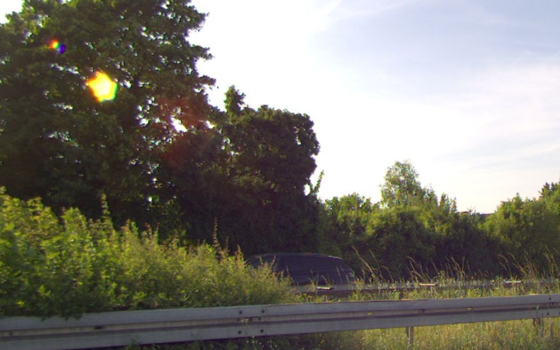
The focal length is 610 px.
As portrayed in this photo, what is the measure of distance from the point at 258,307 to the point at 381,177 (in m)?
35.6

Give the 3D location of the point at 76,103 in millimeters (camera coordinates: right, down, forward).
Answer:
(-6980, -2329, 23908)

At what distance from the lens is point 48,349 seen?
5626 millimetres

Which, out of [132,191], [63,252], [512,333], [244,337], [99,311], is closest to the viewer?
[99,311]

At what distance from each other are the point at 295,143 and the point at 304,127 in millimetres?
1640

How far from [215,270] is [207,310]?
724mm

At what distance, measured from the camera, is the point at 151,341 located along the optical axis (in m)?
6.16

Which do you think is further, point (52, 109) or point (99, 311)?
point (52, 109)

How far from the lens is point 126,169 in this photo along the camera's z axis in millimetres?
23433

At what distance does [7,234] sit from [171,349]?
1.83m

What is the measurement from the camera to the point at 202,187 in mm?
24890

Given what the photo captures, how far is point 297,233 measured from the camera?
88.2 ft

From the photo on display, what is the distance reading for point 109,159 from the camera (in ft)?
79.8

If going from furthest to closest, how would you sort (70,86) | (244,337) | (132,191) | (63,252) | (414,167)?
(414,167) → (132,191) → (70,86) → (63,252) → (244,337)

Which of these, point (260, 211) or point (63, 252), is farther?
point (260, 211)

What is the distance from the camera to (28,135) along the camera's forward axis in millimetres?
22477

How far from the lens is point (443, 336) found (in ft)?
22.9

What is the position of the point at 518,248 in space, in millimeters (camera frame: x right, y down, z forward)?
(12626, 3656, 30529)

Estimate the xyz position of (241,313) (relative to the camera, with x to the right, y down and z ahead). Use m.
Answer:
(-0.37, 1.31, 6.04)

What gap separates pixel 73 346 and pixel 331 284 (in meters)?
5.04

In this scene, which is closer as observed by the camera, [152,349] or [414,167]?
[152,349]

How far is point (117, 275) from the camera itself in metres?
6.11

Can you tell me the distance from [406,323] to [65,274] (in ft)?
11.9
